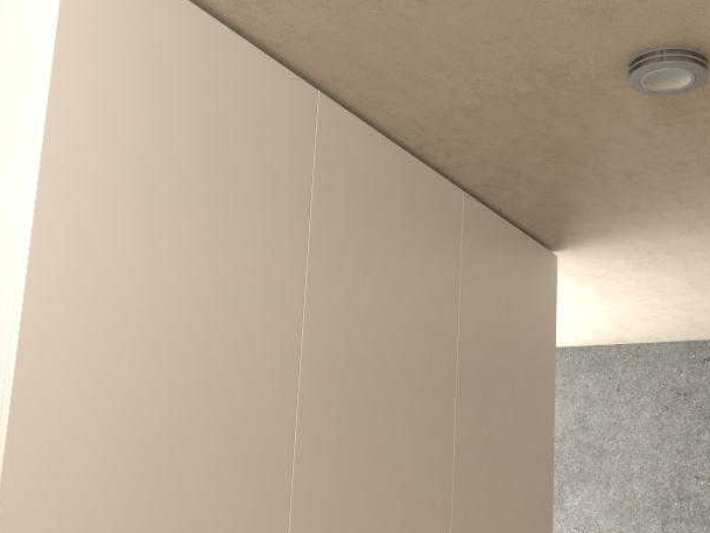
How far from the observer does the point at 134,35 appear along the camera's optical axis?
6.61ft

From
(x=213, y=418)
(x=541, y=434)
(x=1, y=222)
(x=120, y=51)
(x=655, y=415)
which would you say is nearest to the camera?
(x=1, y=222)

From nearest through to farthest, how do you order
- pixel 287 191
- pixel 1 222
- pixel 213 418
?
pixel 1 222 → pixel 213 418 → pixel 287 191

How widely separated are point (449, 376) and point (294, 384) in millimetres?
785

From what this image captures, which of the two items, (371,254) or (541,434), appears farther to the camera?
(541,434)

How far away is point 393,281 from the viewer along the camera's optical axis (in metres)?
2.78

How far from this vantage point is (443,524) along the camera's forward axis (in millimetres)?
2906

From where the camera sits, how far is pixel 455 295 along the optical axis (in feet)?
10.1

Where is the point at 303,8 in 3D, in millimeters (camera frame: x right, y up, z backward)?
(-107, 538, -2199)

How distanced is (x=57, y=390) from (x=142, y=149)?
19.8 inches

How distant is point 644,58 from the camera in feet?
7.57

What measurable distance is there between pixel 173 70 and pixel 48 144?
0.38m

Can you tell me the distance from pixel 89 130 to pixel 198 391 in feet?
1.82

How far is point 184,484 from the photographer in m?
2.01

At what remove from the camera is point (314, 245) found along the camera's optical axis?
2473 mm

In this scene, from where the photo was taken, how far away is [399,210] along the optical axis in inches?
112

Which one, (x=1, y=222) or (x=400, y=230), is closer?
(x=1, y=222)

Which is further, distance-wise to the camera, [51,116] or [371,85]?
[371,85]

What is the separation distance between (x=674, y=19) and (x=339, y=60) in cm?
75

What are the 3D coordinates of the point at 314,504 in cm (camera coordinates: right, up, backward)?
(-9, -55, -238)

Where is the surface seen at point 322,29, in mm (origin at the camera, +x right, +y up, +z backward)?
(-71, 514, -2284)

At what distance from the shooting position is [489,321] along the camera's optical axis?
3282 mm

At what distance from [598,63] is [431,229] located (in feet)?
2.64
